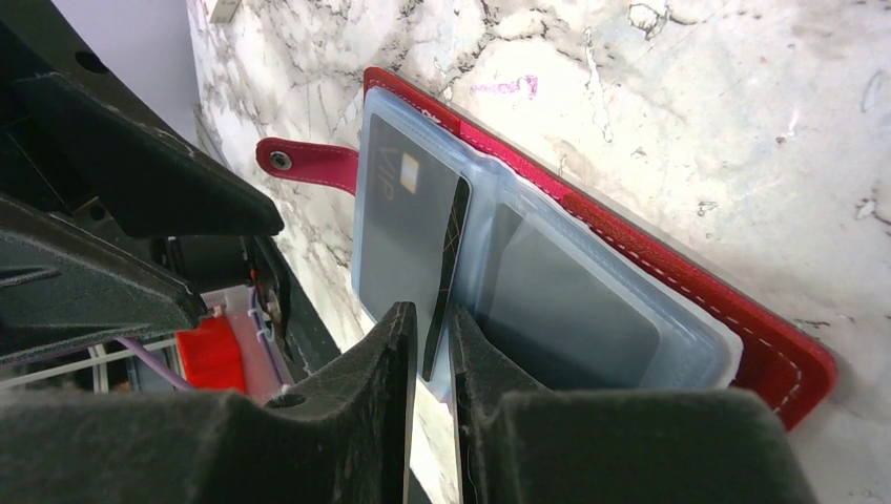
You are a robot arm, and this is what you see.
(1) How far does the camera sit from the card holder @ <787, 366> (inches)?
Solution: About 2.9 inches.
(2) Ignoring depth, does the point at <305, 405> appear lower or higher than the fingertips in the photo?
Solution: Lower.
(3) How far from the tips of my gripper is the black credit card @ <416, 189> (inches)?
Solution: About 1.6 inches.
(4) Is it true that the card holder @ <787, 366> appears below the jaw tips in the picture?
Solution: Yes.
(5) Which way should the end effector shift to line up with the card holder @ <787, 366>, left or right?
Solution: Right.
